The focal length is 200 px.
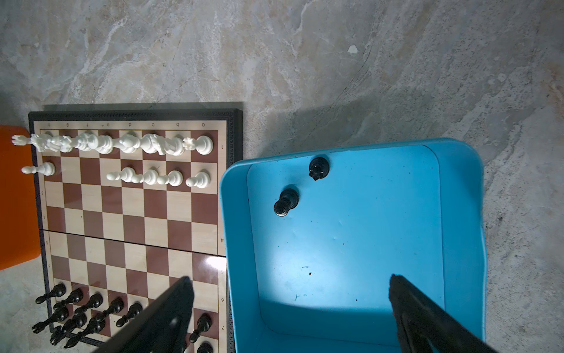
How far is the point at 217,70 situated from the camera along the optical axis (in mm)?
213

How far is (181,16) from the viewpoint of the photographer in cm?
21.6

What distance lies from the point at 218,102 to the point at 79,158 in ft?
0.625

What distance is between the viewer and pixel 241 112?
210 mm

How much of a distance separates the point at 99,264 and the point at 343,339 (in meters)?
0.303

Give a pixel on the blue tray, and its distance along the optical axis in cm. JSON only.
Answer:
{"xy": [457, 214], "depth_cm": 15.1}

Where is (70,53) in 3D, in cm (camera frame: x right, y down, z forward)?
(-27.9, -14.3, 25.1)

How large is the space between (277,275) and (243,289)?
4.3 cm

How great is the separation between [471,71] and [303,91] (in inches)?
5.60

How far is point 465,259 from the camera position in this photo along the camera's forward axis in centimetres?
14.6

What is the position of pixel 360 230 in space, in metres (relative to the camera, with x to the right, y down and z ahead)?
(0.069, 0.052, 0.194)

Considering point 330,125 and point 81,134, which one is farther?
point 81,134

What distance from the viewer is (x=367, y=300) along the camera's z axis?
7.79 inches

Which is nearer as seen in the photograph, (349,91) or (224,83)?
(349,91)

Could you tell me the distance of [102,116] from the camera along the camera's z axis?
9.10 inches

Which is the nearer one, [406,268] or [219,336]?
[406,268]

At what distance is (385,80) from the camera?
0.181 metres

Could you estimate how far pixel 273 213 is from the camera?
0.691ft
